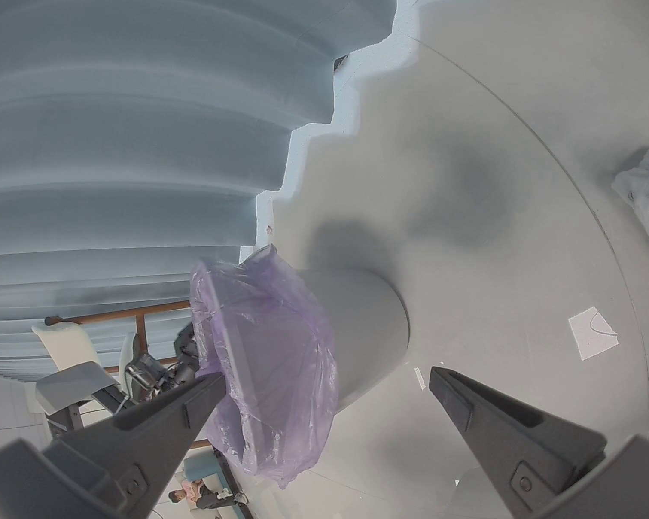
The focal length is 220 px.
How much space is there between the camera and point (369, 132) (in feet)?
1.062

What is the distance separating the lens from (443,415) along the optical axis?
0.245 metres

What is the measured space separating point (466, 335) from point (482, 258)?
93mm

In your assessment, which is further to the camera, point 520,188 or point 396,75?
point 396,75

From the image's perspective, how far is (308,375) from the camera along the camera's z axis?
5.46 inches

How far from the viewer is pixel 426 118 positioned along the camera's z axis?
0.248 meters

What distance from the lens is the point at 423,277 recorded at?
0.276m

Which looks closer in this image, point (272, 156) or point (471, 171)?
point (471, 171)

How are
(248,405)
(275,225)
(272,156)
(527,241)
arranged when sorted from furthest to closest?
(275,225) > (272,156) > (527,241) > (248,405)

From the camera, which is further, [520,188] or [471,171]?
[471,171]

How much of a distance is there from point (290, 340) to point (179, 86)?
0.409 meters

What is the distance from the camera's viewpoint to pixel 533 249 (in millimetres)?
170

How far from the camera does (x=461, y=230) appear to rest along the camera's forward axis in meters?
0.232

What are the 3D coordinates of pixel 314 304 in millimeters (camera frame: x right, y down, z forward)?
(-7, 32, 157)

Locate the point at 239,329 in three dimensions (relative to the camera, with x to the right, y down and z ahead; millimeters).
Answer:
(-56, 45, 137)

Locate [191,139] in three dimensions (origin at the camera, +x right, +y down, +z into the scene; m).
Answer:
(-0.253, -0.228, 0.360)

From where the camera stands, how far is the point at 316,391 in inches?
5.41

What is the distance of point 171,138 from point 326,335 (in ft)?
1.443

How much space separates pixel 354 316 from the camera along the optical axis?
23.2 centimetres

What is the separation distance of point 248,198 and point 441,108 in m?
0.526

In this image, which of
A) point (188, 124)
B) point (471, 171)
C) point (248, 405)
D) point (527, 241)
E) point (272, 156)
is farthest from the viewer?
point (272, 156)

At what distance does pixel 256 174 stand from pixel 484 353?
515mm

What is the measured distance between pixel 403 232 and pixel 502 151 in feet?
0.523
